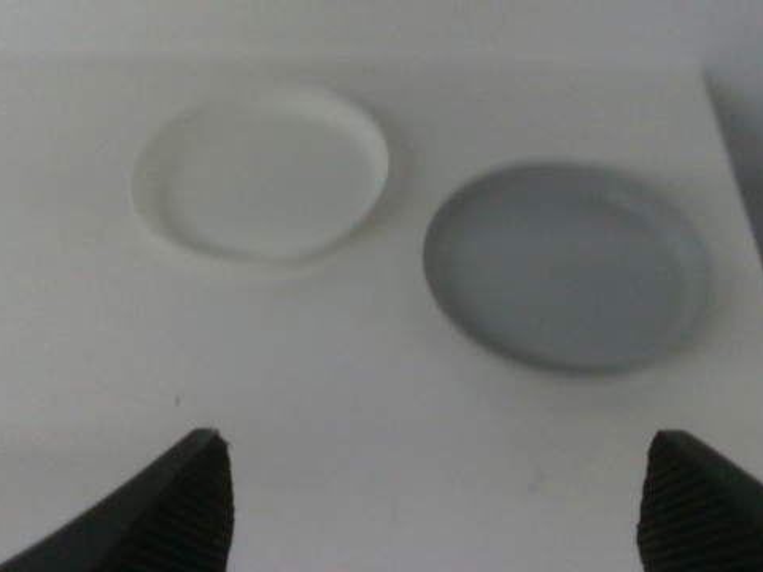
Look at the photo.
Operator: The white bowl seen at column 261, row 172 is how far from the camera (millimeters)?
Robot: 559
